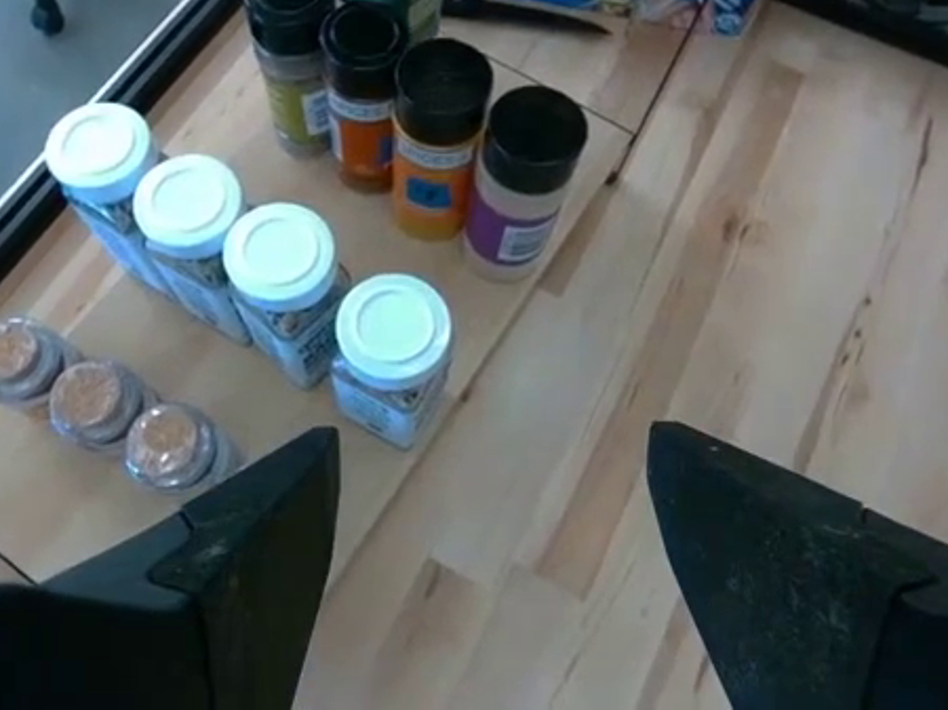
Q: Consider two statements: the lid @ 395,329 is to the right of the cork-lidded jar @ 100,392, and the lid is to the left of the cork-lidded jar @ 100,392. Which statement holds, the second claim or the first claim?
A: the first claim
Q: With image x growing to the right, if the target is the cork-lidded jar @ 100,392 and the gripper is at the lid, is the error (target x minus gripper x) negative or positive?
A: negative
